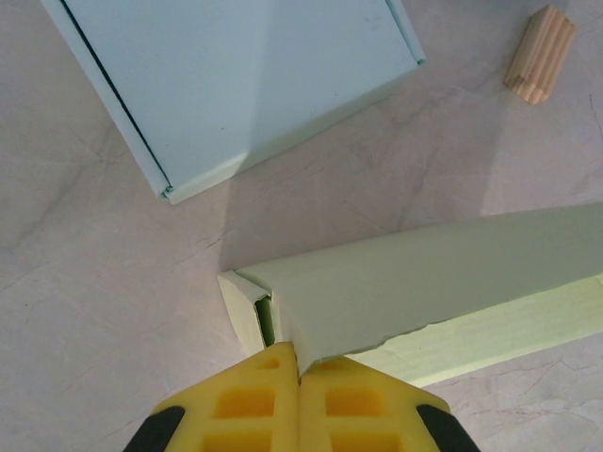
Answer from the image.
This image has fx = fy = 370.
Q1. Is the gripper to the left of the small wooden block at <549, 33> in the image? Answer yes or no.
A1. yes

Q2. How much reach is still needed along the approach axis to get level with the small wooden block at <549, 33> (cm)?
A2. Approximately 21.6 cm.

